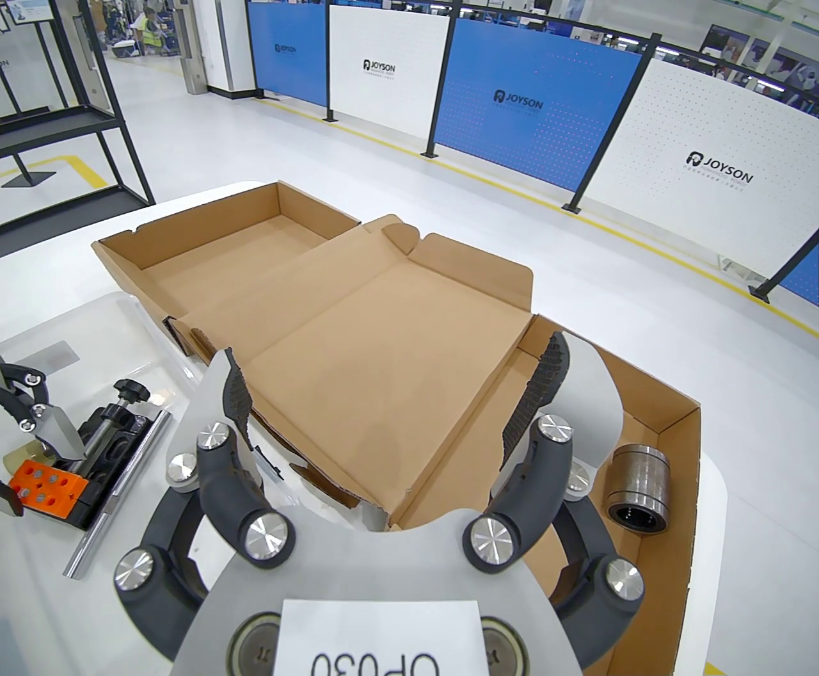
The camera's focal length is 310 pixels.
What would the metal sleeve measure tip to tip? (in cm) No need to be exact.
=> about 8 cm
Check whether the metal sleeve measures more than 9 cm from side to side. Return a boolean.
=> false
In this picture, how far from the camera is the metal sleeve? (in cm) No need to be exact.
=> about 27 cm
